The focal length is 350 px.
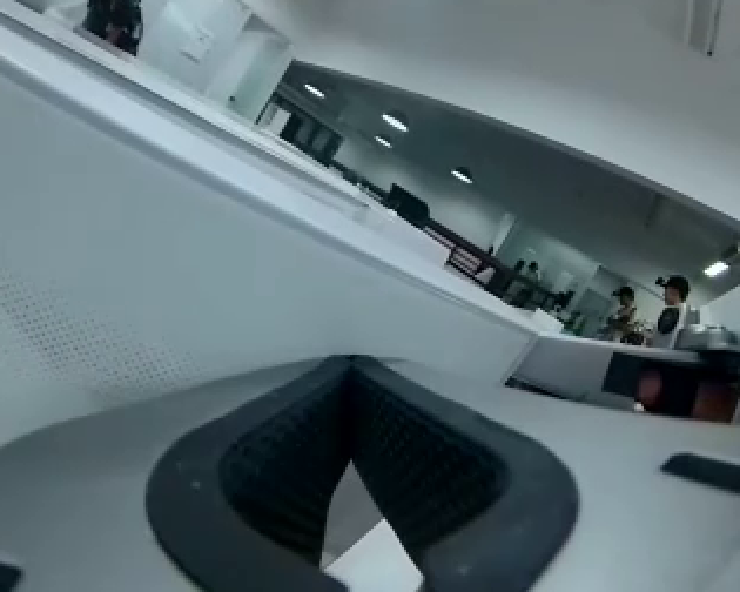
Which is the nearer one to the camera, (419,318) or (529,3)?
(419,318)

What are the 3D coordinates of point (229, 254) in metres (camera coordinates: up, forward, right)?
(0.010, 0.094, -0.039)

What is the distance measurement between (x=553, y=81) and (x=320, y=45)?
342.1cm

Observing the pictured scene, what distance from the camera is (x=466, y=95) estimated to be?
10.489ft

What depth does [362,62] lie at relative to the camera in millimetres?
3897

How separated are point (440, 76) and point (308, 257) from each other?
4070mm

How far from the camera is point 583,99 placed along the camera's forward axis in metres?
2.61

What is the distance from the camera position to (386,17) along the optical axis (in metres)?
3.67

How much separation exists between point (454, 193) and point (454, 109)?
2.58m

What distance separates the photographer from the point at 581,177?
4.99 metres

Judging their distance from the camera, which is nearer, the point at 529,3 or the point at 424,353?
the point at 424,353

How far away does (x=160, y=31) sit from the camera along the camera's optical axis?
3.43 metres

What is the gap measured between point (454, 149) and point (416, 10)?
7.932ft

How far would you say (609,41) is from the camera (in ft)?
7.81

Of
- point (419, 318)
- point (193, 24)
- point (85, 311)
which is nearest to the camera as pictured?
point (85, 311)

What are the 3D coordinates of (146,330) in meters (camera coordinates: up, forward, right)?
(-0.012, 0.093, -0.062)

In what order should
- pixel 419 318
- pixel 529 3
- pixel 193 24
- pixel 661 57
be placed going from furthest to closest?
1. pixel 193 24
2. pixel 529 3
3. pixel 661 57
4. pixel 419 318

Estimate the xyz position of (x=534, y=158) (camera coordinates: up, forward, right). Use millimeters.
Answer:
(2062, 5125, 2677)

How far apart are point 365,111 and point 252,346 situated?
5.99 meters

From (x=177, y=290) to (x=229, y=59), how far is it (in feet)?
19.04

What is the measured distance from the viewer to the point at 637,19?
2.18m

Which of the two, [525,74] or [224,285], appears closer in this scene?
[224,285]

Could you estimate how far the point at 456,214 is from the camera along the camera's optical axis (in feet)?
19.57
